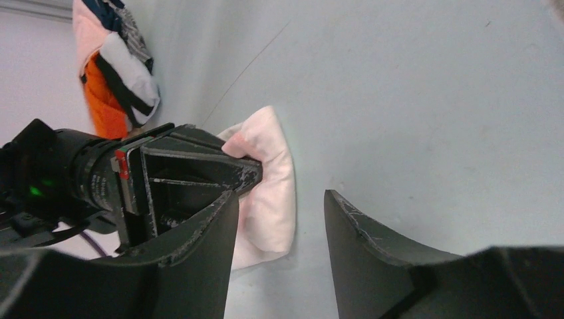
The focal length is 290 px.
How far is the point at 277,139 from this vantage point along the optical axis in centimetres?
17.4

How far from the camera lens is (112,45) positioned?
368 millimetres

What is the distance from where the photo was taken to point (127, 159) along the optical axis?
180 millimetres

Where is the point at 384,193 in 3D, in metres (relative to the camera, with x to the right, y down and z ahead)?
(0.045, 0.015, 0.128)

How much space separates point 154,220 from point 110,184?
0.128ft

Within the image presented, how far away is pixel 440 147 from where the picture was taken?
107 mm

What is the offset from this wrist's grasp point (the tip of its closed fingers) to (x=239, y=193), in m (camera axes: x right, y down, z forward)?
(-0.028, 0.003, 0.042)

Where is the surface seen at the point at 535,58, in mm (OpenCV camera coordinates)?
(75, -30, 84)

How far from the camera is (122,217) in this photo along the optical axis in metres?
0.20

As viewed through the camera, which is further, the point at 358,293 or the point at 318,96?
the point at 318,96

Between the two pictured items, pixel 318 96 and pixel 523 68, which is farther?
pixel 318 96

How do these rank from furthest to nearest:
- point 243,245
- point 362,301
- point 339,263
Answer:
point 243,245, point 339,263, point 362,301

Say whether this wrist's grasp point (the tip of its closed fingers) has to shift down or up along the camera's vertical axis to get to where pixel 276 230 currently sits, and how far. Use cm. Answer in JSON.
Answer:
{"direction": "down", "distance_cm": 2.4}

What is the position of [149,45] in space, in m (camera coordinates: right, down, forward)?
(-0.185, -0.157, 0.391)

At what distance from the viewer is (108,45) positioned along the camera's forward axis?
36.9 centimetres

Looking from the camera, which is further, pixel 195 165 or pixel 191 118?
pixel 191 118

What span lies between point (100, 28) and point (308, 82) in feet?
1.20

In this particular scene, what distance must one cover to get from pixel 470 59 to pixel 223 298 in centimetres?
12.6

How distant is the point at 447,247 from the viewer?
0.11 meters

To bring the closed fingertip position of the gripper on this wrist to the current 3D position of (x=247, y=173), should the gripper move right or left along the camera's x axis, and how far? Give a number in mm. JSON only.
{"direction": "left", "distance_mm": 22}

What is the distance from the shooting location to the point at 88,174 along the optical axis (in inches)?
8.47

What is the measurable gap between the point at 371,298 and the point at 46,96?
29.64 inches

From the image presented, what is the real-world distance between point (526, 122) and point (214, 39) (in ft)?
0.73

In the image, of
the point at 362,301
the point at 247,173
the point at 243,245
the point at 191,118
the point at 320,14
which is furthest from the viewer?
the point at 191,118

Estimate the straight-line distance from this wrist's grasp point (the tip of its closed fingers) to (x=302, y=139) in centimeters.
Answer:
3.8

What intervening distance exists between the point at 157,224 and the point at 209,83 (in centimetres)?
12.7

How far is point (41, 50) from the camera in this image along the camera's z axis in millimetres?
613
